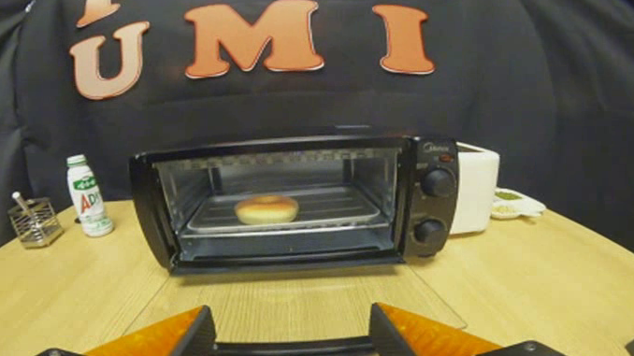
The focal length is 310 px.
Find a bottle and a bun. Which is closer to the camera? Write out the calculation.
Bottle: pixel (80, 178), depth: about 47.8 cm
Bun: pixel (264, 208), depth: about 36.5 cm
Depths: 36.5 < 47.8
Closer to the camera: bun
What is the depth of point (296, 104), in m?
0.79
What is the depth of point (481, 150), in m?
0.41
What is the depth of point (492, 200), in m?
0.40
